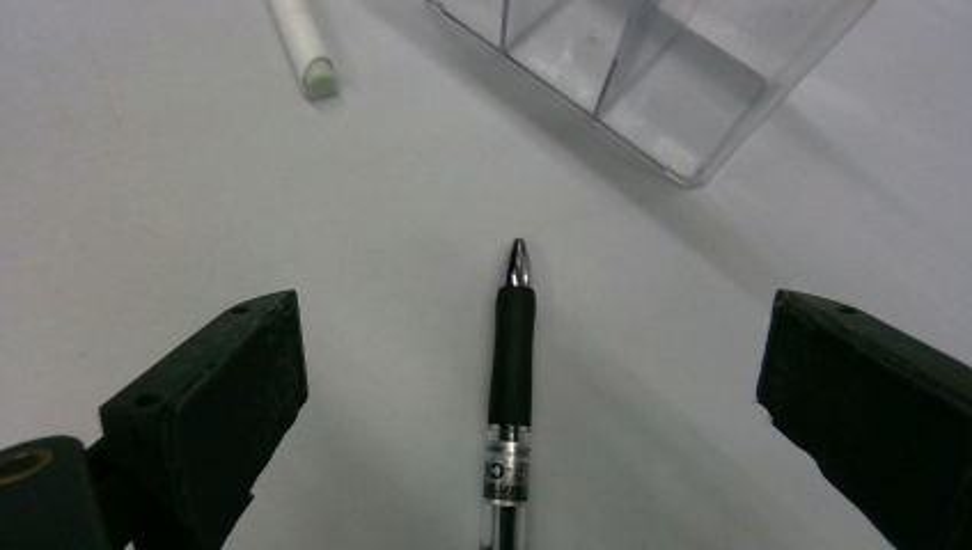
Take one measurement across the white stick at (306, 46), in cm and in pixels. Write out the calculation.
True span ~ 1.3 cm
Opposite edges: (287, 54), (321, 40)
Span in pixels = sqrt((321 - 287)**2 + (54 - 40)**2) = 37 px
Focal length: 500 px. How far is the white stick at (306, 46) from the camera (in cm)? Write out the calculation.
Depth = focal length * true span / span in pixels = 500 * 1.3 / 37 = 17.6 cm
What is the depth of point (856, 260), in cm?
16.0
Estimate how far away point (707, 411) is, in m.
0.143
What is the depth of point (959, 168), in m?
0.172
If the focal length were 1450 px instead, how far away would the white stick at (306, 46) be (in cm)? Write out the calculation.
Depth = focal length * true span / span in pixels = 1450 * 1.3 / 37 = 50.9 cm
